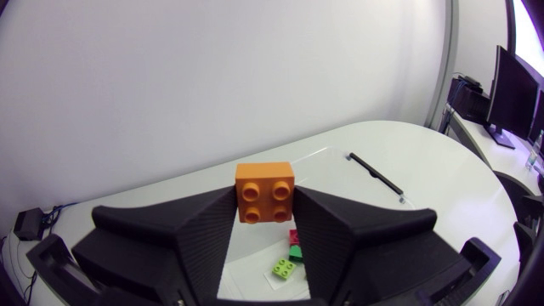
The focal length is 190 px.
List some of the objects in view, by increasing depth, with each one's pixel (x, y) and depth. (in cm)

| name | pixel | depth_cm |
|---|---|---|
| lime green toy brick | [283, 269] | 27.9 |
| lime green toy brick | [295, 253] | 29.7 |
| red toy brick | [293, 236] | 32.9 |

